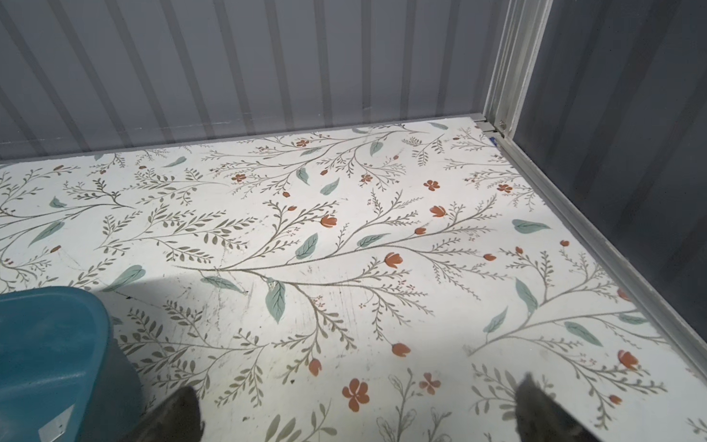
depth at the tray @ (16, 338) - 18.9 cm
point (12, 411) distance from viewpoint - 19.3 cm
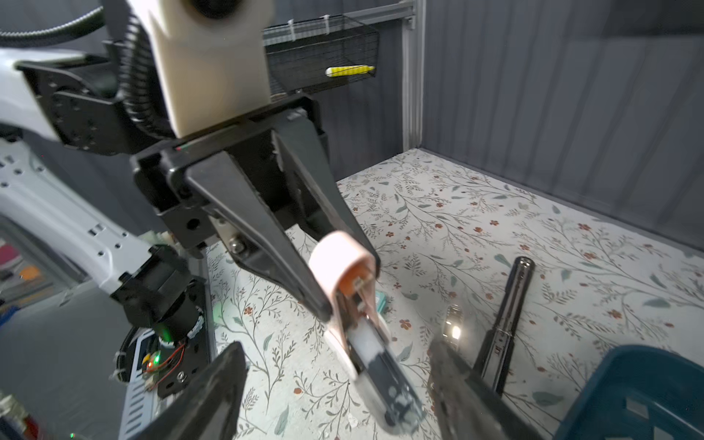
depth at the small pale pink stapler @ (343, 272) - 8.5 cm
point (399, 175) distance from viewpoint - 73.1 cm
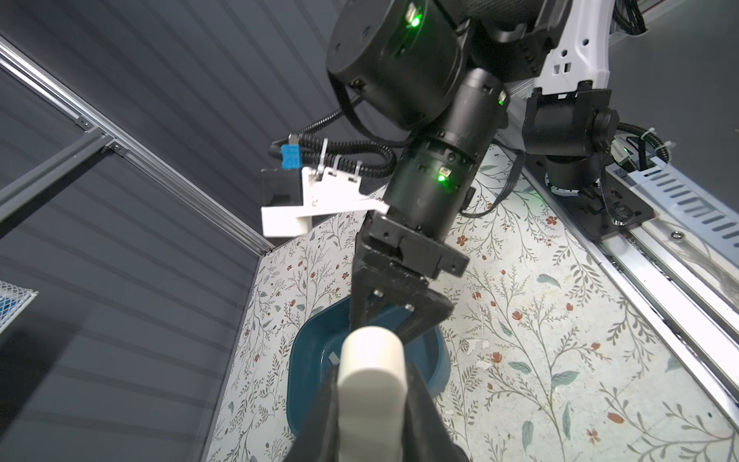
depth at point (176, 79) - 54.0 cm
the cream stapler @ (370, 360) distance from viewpoint - 7.8 cm
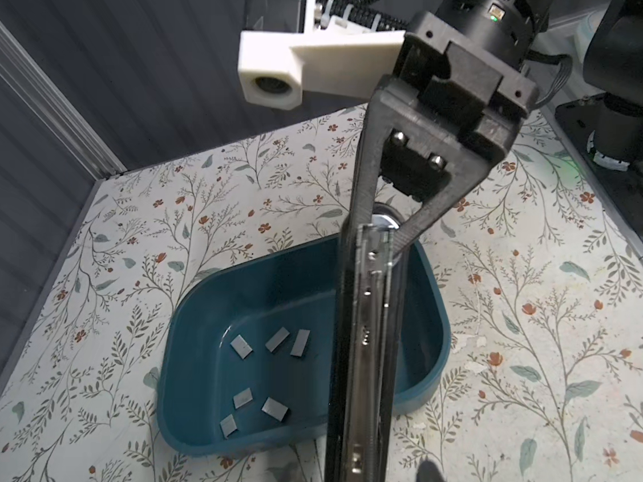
depth at point (451, 177) - 18.2 cm
the staples @ (274, 408) distance from viewpoint - 34.8 cm
